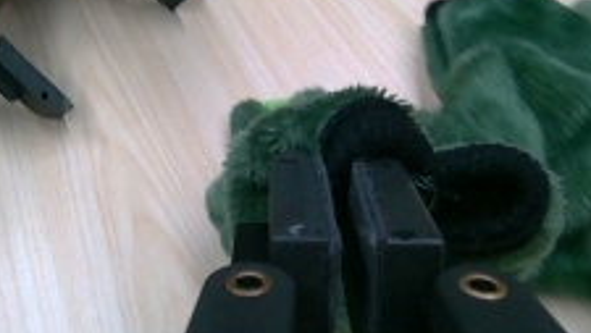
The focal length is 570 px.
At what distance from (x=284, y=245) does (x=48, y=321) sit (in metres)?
0.16

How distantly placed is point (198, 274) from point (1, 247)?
0.08 m

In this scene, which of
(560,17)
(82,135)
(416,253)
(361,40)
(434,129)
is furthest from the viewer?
(361,40)

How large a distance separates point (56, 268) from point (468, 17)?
19.1 centimetres

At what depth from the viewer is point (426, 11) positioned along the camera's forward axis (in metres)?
0.26

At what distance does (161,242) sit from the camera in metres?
0.22

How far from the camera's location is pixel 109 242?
22.0cm

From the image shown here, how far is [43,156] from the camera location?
0.24 meters

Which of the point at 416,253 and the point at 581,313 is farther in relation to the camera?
the point at 581,313

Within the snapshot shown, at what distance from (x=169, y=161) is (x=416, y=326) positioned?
0.18 m

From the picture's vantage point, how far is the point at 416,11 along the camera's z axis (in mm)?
284

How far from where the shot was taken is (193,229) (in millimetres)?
222

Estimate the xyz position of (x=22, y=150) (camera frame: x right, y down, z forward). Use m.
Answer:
(-0.119, -0.007, 0.244)

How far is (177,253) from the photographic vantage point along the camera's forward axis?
216 millimetres

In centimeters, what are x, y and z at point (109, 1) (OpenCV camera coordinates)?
(-9.9, -8.8, 29.6)

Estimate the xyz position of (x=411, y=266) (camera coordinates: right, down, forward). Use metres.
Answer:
(0.014, 0.012, 0.072)

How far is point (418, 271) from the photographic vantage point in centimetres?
7.3

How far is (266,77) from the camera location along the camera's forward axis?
26.3 cm

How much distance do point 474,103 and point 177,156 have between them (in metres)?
0.12

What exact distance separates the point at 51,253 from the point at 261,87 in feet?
0.37

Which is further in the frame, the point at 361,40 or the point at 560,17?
the point at 361,40

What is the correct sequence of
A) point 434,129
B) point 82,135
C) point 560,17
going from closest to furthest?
point 434,129
point 560,17
point 82,135
